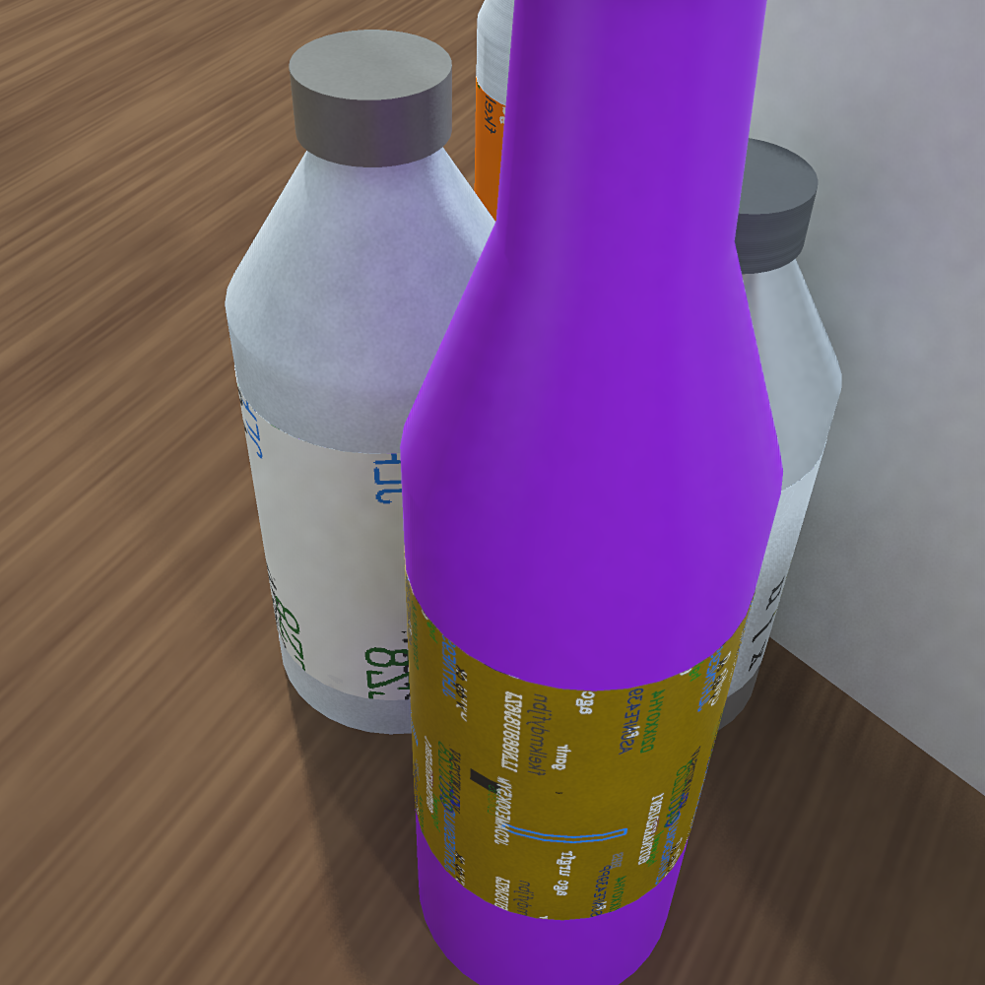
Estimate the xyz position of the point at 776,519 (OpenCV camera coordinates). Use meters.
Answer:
(0.062, 0.006, 0.258)

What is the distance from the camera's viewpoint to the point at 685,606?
0.561 ft

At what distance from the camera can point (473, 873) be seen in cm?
23.0

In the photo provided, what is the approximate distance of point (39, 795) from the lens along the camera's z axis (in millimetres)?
295

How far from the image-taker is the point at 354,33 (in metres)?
0.227

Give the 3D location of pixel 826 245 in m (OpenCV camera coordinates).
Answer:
(0.073, -0.054, 0.258)

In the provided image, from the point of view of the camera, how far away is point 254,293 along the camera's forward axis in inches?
9.33

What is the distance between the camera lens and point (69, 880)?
279 mm

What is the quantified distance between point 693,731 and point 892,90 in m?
0.130

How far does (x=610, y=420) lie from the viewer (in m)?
0.154

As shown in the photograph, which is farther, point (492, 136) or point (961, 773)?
point (492, 136)

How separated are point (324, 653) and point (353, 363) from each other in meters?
0.093

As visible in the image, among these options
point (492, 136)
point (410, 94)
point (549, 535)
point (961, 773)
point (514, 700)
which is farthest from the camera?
point (492, 136)

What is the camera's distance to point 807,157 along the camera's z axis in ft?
0.824

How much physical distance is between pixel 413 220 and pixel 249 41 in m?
0.446

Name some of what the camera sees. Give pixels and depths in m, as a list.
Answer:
- bottle (350,355): 0.228 m

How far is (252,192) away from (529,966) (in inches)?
14.26

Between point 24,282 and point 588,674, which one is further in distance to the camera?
point 24,282
